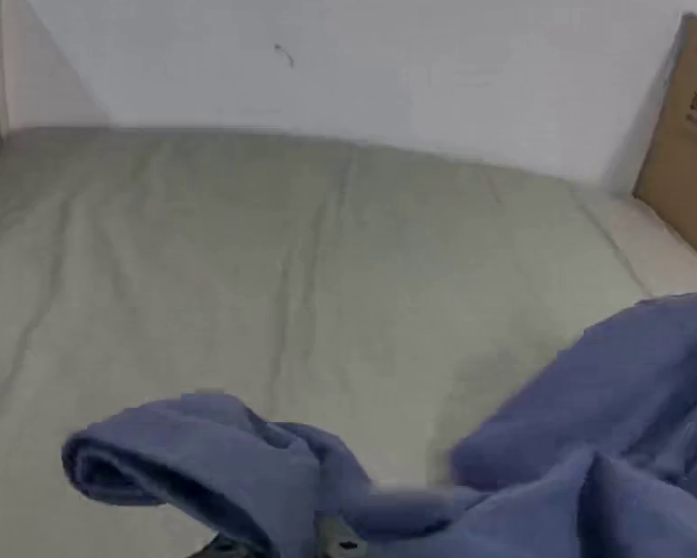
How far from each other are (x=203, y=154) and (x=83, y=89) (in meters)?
0.328

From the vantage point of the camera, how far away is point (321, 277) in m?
0.565

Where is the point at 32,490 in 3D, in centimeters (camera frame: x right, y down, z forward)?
(-20.8, 14.1, 27.7)

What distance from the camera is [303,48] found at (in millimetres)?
948

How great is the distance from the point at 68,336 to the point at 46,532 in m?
0.199

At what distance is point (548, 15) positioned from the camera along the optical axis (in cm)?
97.5

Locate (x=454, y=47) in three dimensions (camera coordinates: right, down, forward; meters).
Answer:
(0.229, -0.480, 0.991)

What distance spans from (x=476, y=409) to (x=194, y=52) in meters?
0.842

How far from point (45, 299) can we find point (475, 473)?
0.423m

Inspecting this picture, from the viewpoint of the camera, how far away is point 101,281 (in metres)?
0.486

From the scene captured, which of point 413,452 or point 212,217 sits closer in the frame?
point 413,452

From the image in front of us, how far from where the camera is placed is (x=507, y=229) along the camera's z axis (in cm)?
79.6

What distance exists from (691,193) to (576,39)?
43.6 centimetres

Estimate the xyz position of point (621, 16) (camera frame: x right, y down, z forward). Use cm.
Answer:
(64.2, -60.4, 99.1)

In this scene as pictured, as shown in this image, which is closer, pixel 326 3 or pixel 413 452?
pixel 413 452

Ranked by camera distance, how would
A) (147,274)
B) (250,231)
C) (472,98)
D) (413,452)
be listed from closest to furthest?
(413,452) → (147,274) → (250,231) → (472,98)

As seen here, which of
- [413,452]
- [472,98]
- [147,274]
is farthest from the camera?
[472,98]

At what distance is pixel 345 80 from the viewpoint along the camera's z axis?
39.22 inches

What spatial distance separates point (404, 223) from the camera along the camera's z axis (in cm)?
73.3

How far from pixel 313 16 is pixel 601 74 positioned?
2.209 ft

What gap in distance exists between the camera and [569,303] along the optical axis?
2.050 ft

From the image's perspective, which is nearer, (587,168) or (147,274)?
(147,274)

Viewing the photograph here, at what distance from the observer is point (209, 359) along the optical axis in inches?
16.56
